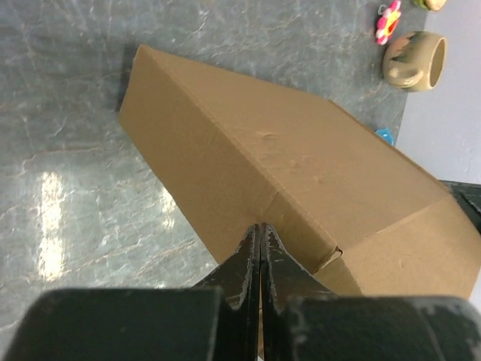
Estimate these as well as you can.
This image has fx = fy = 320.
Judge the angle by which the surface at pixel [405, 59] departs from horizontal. Approximately 87 deg.
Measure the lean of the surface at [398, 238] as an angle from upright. Approximately 45 deg.
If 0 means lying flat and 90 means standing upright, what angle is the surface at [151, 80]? Approximately 89 deg.
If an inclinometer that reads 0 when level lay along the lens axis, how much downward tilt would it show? Approximately 41 deg.
